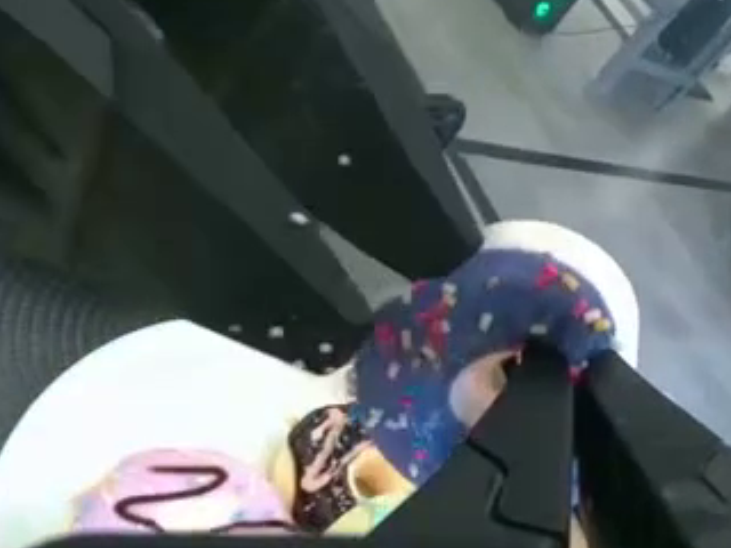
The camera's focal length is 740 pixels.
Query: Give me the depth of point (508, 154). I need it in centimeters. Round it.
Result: 261 cm
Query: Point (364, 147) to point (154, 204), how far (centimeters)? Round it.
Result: 4 cm
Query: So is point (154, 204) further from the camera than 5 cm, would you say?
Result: Yes
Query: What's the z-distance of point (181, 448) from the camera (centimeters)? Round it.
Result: 29 cm
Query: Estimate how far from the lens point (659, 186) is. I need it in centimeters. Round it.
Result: 314 cm
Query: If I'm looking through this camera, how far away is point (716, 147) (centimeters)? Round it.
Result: 383 cm
